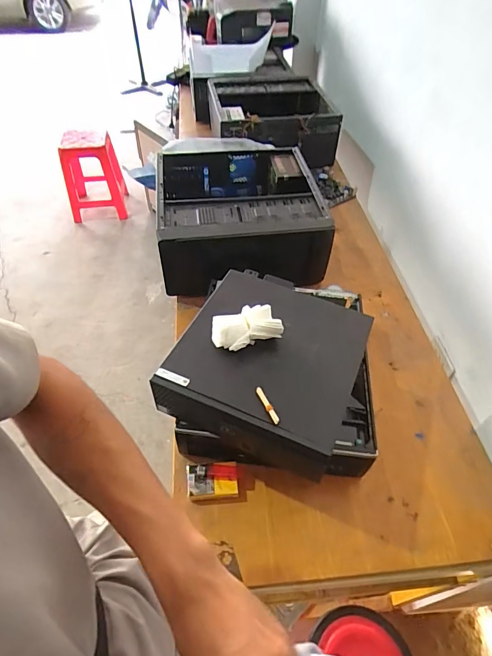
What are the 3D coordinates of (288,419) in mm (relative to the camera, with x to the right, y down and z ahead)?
(63, 136, 590)

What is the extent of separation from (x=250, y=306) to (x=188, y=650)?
1.538 ft

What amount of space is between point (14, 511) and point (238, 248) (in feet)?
2.472

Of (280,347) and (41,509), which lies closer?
(41,509)

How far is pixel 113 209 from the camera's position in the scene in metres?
2.491

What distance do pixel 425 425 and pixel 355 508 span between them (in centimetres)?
23.6

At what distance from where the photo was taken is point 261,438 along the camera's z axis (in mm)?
583

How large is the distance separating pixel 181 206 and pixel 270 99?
987 mm

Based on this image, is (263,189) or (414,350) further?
(263,189)

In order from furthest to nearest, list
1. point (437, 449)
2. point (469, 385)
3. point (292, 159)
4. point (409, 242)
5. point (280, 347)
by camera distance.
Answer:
1. point (409, 242)
2. point (292, 159)
3. point (469, 385)
4. point (437, 449)
5. point (280, 347)

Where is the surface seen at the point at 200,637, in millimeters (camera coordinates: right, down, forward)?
(-33, 223, 286)

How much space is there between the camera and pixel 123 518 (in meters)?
0.336

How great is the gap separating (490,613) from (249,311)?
1.275 metres

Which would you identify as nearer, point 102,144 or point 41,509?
point 41,509

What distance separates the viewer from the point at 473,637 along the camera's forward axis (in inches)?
46.28

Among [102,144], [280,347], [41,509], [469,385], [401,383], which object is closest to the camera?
[41,509]

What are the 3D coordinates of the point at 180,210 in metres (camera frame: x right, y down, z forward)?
(-0.159, -0.284, 0.958)

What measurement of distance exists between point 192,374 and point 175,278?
497mm

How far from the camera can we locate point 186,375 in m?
0.618

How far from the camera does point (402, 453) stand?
75.9 centimetres

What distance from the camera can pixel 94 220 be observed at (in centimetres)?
255.3

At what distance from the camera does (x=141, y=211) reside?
8.688 ft

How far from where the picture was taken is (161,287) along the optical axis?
2093 millimetres
